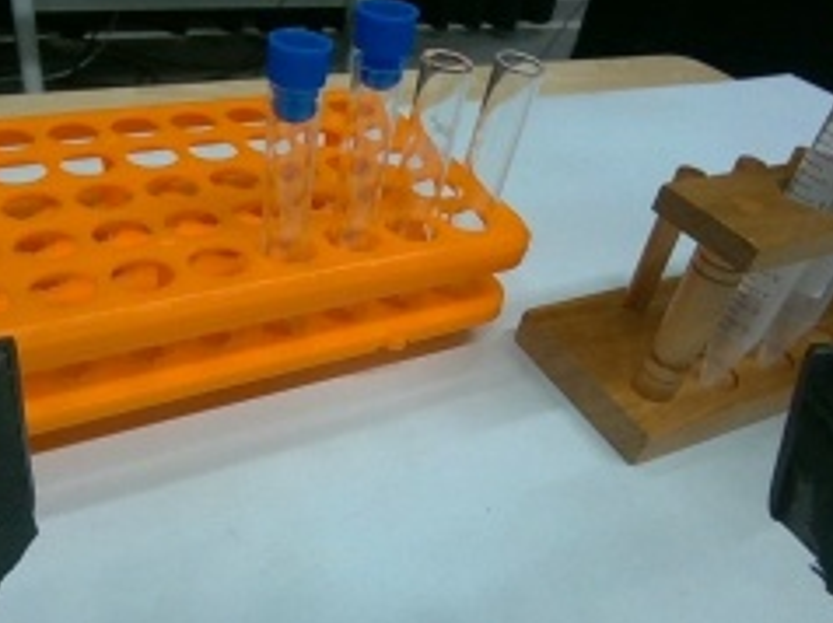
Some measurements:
Q: For my lab report, what is the width of the blue cap located at [299, 50]?
A: ~15 mm
Q: how far away is the wooden tube stand from the camera in this shot
A: ~271 mm
Q: Identify the one closer to the camera: the blue cap located at [299, 50] or the orange rack.
A: the blue cap
Q: In the real world, how long is the blue cap located at [299, 50]?
A: ~23 mm
